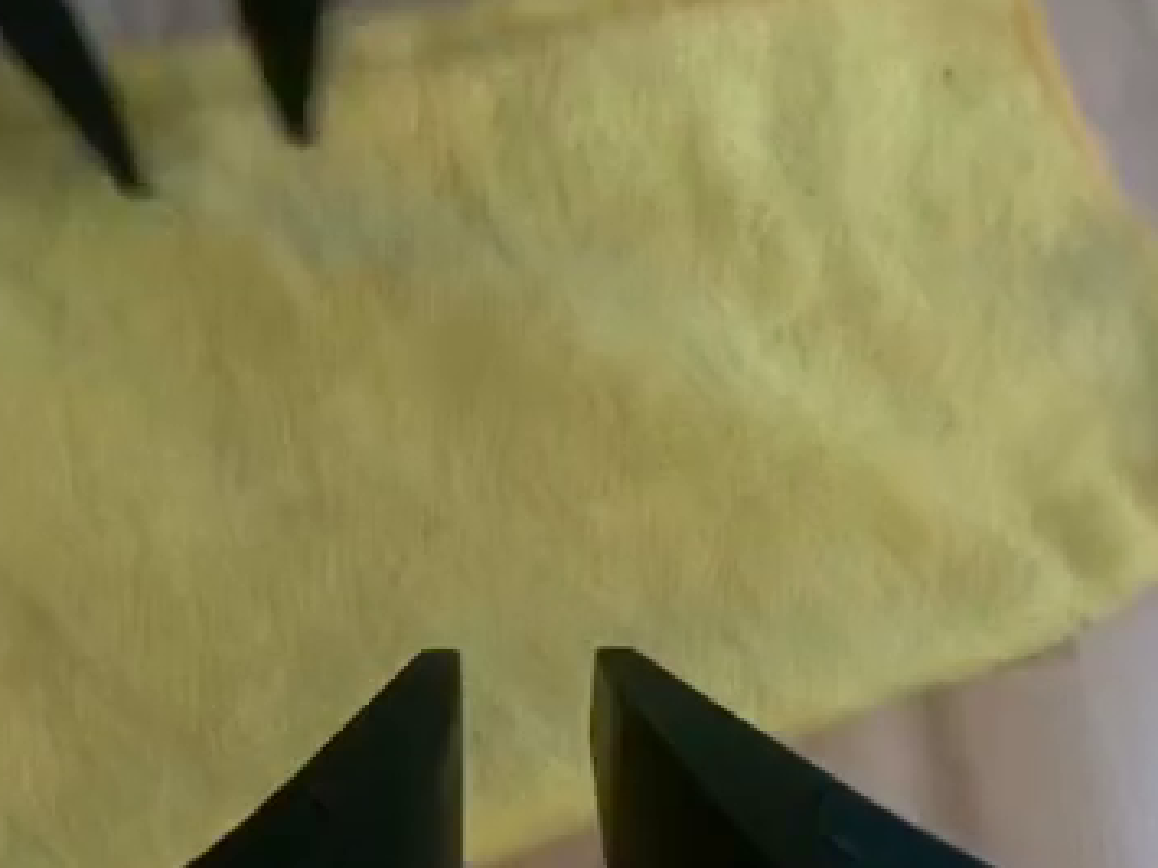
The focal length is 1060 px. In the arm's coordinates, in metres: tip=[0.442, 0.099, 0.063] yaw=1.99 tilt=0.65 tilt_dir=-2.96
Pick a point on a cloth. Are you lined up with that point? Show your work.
Cloth: at (699, 357)
Going straight down, the gripper lands at: (427, 732)
Offset right in the picture ≈ 0.051 m
Offset up in the picture ≈ 0.070 m
Picture right, in the arm's axes = (cos(yaw), sin(yaw)) = (cos(1.99), sin(1.99)) = (-0.407, 0.913)
Picture up, in the arm's axes = (-sin(yaw), cos(yaw)) = (-0.913, -0.407)
Move = offset right × picture right + offset up × picture up = 0.051 × (-0.407, 0.913) + 0.070 × (-0.913, -0.407) = (-0.085, 0.018) m
Goal = tip + move = (0.442, 0.099) + (-0.085, 0.018) = (0.357, 0.117) m
Length of the move = √((-0.085)² + 0.018²) = 0.087 m
Lined up (within 0.02 m)? 0.087 ≥ 0.02, so no
